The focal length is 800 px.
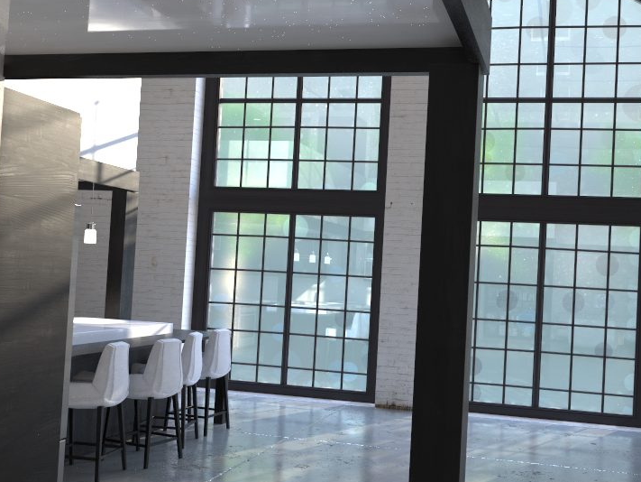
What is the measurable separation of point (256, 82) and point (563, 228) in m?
4.18

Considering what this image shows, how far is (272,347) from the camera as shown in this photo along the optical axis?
987cm

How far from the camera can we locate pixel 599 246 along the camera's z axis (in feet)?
28.8

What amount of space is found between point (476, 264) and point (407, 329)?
1.10 m

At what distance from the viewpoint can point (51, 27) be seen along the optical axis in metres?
2.75

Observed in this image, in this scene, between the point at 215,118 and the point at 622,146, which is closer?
the point at 622,146

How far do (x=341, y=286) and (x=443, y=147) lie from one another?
7184 millimetres

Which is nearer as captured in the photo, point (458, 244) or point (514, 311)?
point (458, 244)

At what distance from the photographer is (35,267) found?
3522 millimetres

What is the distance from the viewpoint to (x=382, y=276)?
30.1ft

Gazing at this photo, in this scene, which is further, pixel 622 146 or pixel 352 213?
pixel 352 213

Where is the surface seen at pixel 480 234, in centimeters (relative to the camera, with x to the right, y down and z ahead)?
(185, -8, 916)

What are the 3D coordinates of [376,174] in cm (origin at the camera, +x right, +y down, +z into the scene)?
(67, -80, 958)

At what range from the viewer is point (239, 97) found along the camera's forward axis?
33.4ft

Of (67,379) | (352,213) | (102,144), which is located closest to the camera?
(67,379)

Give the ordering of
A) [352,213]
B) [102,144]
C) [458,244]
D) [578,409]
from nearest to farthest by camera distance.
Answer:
1. [458,244]
2. [102,144]
3. [578,409]
4. [352,213]

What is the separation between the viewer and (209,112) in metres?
10.2

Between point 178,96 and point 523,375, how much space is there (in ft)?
17.6

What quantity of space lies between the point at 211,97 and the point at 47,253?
6.89m

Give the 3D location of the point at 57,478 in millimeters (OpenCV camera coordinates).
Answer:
(-1197, 1084, 3724)

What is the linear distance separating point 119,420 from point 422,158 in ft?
15.5

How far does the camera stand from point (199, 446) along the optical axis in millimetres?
6771

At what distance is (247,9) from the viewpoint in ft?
7.92
